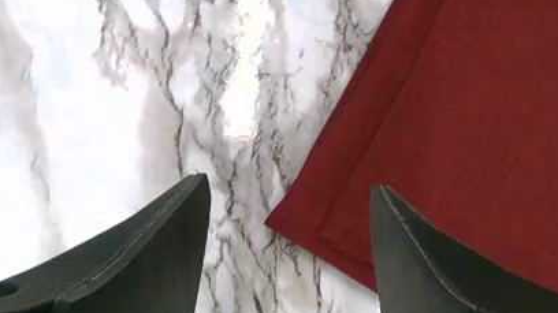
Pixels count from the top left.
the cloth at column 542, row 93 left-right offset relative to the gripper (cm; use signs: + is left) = -12.0
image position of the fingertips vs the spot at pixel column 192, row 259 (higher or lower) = higher
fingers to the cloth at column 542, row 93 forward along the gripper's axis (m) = 0.098
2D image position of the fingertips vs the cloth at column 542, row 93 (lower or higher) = lower
